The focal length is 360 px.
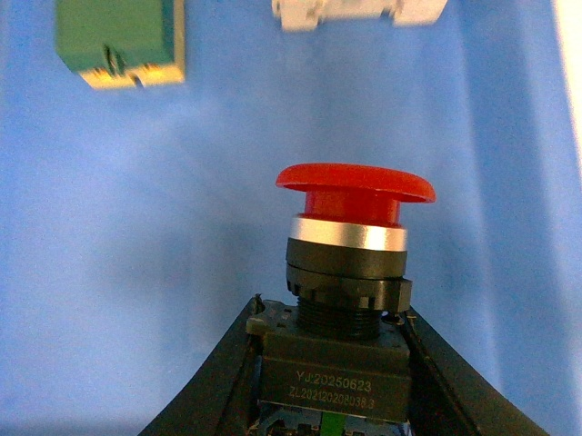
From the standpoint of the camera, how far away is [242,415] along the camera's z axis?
0.233 ft

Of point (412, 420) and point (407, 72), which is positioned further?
point (407, 72)

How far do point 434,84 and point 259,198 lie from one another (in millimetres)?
95

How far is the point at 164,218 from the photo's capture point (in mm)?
160

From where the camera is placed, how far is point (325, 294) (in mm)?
75

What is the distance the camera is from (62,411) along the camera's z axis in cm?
14.7

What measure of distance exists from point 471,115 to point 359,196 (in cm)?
11.1

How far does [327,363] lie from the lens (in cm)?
7.3

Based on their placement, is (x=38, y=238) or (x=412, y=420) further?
(x=38, y=238)

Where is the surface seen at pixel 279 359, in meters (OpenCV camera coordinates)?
(-0.002, 0.028, 0.074)

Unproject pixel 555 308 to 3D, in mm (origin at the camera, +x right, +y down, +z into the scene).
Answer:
(89, 29, 121)

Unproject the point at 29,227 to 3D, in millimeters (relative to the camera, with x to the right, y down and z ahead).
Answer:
(-117, 2, 161)

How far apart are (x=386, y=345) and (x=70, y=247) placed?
146 mm

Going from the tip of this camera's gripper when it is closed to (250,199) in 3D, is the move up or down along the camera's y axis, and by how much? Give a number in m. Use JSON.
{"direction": "up", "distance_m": 0.032}

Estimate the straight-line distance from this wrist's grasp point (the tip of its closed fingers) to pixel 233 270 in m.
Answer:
0.062

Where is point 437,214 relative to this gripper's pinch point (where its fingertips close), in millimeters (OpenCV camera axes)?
(54, -25, 52)

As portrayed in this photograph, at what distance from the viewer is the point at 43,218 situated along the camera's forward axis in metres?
0.161

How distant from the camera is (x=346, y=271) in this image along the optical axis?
0.246 feet

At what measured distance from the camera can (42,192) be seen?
16.3 cm

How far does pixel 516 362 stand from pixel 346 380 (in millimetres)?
97

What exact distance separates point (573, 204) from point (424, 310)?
63mm

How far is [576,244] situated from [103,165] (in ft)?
0.620

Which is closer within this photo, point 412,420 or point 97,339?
point 412,420

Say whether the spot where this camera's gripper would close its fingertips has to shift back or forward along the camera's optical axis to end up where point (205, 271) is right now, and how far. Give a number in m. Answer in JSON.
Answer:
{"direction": "forward", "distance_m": 0.053}

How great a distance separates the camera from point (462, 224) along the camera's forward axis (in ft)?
0.500
